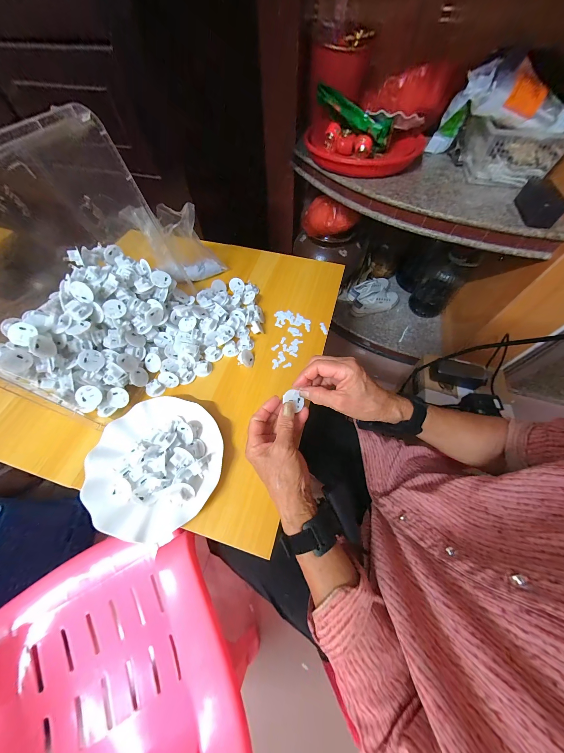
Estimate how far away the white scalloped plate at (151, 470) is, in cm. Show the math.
Endpoints: (159, 396), (158, 546)
Physical size ≈ 20.8 cm
Size in pixels = √((159 - 158)² + (546 - 396)²) = 150 px
Focal length ≈ 240 px
Distance from the camera = focal length · physical size / size in pixels = 240 · 20.8 / 150 = 33.3 cm
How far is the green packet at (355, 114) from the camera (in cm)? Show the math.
Endpoints: (316, 96), (392, 133)
Physical size ≈ 24.7 cm
Size in pixels = √((392 - 316)² + (133 - 96)²) = 85 px
Distance from the camera = focal length · physical size / size in pixels = 240 · 24.7 / 85 = 69.7 cm
